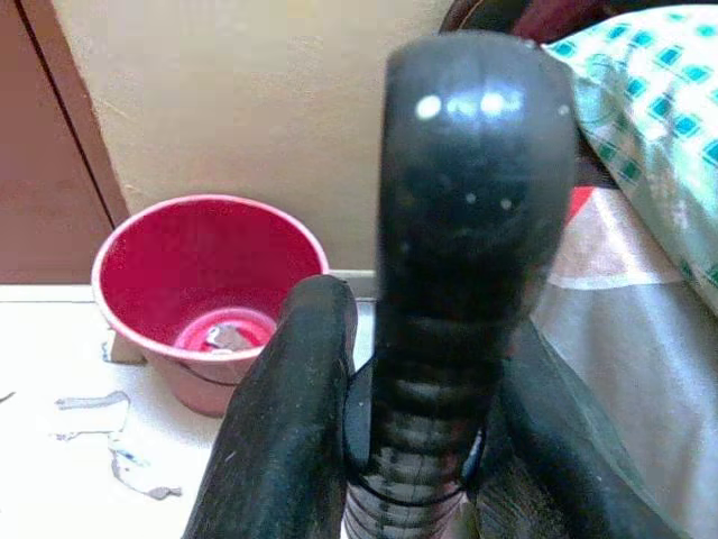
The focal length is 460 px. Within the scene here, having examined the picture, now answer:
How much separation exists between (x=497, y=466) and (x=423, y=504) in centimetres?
1.5

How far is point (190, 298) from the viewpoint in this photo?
2.443 ft

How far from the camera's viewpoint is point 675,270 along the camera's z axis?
0.32 m

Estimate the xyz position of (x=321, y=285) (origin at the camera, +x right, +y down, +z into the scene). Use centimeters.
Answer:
(-0.7, 0.4, 8.5)

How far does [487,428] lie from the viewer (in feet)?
0.22

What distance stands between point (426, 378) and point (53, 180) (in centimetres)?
73.6

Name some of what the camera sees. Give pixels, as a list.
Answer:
- dark ribbed dustpan handle [459, 226]

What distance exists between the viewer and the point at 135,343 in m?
0.50

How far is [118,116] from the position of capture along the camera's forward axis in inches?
22.62

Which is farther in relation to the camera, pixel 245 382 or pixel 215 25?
pixel 215 25

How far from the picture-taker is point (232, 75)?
21.26 inches

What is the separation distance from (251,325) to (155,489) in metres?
0.28

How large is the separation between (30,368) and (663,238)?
0.89 m

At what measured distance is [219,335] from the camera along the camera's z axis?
765 mm

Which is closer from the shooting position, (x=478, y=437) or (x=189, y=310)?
(x=478, y=437)

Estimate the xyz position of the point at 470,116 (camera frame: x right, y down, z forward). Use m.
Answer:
(0.012, -0.016, 0.049)

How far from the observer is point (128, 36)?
1.647ft

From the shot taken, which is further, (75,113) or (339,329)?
(75,113)
